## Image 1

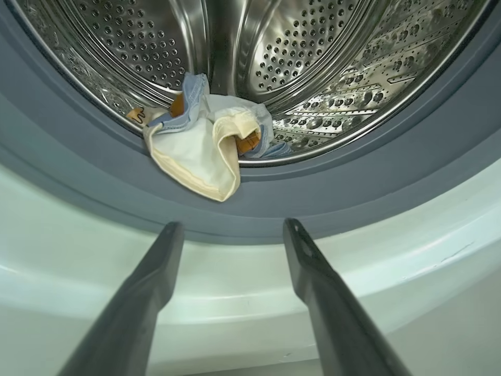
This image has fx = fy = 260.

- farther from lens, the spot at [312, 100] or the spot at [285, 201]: the spot at [312, 100]
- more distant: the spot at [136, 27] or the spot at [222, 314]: the spot at [136, 27]
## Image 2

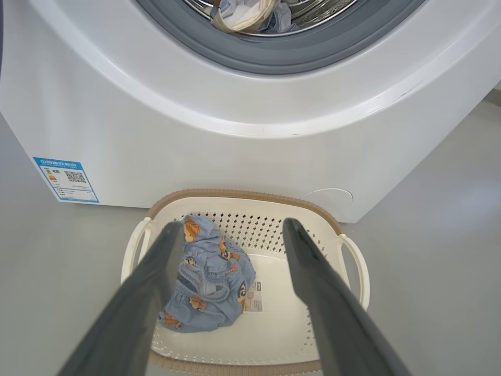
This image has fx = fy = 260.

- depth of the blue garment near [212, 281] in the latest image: 38.2cm
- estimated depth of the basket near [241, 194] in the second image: 38.1cm
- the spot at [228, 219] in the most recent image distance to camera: 41.9cm
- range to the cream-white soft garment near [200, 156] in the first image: 18.4cm
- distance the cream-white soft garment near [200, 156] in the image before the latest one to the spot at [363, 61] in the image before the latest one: 35.1cm
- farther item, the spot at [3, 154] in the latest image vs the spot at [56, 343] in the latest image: the spot at [3, 154] in the latest image
